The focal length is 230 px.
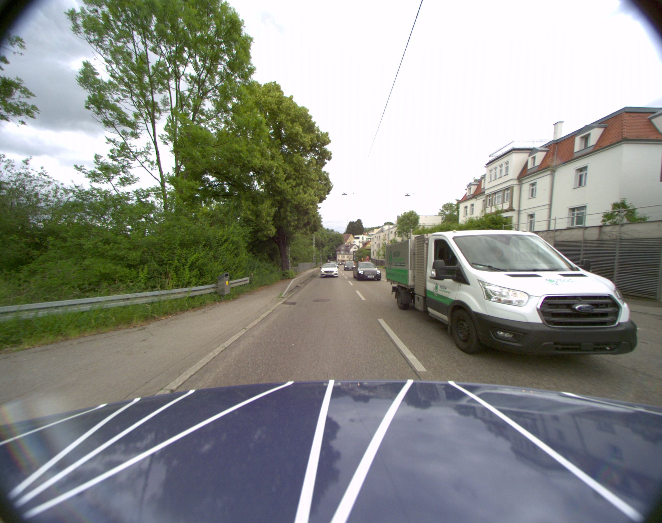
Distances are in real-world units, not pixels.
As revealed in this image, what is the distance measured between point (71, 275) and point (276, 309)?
5.54m

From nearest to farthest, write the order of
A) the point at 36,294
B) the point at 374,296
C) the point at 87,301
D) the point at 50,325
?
the point at 50,325 → the point at 87,301 → the point at 36,294 → the point at 374,296

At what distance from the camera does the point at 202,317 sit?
23.8ft

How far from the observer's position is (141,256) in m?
7.43

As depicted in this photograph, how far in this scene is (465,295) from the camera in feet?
14.2

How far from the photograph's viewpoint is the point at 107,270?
22.0 feet

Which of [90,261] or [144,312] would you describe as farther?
[90,261]

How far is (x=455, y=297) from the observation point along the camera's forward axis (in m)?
4.52

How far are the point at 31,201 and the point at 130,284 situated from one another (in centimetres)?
1878

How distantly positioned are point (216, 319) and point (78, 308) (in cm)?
300

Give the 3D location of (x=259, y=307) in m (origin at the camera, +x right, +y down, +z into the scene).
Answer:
(-2.72, 1.62, 8.68)

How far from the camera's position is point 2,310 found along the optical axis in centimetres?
479

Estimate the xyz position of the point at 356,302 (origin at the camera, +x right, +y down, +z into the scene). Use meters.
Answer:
(0.97, 1.56, 9.30)

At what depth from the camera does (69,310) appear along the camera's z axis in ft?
17.7

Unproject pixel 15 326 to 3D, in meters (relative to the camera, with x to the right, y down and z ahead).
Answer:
(-6.25, 1.23, 4.58)

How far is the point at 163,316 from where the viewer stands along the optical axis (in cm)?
688

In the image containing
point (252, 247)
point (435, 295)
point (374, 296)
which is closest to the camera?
point (435, 295)

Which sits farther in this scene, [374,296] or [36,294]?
[374,296]

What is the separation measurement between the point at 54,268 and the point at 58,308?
216 cm

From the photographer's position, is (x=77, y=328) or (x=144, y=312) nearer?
(x=77, y=328)

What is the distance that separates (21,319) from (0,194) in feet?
15.8

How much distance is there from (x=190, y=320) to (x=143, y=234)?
3242 mm

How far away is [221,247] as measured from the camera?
1022cm
